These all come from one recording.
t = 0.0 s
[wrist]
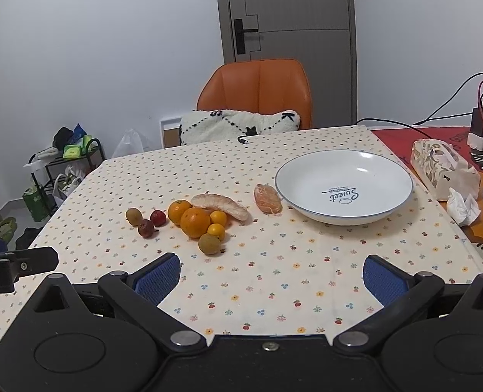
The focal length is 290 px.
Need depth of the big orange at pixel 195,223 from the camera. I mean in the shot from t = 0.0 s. About 36.9 centimetres.
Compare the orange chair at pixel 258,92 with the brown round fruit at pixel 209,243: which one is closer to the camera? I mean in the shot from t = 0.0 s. The brown round fruit.
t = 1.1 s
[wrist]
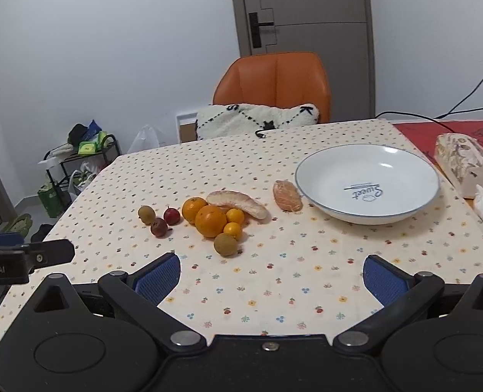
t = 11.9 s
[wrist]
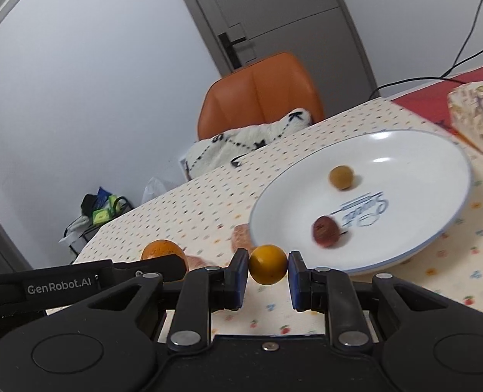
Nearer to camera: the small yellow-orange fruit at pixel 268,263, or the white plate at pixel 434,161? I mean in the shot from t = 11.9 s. The small yellow-orange fruit.
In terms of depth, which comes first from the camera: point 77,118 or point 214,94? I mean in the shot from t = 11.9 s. Point 214,94.
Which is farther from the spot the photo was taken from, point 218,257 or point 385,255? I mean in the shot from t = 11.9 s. Point 218,257.
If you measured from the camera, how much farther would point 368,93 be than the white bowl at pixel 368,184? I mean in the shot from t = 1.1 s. About 133.0 centimetres.
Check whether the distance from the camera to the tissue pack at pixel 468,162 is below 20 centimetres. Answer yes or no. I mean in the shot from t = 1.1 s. No.
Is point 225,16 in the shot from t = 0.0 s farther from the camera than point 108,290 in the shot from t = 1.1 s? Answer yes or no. Yes.
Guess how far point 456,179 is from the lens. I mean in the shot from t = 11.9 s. About 17.7 centimetres.
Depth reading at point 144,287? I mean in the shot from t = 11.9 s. About 8.4 centimetres.
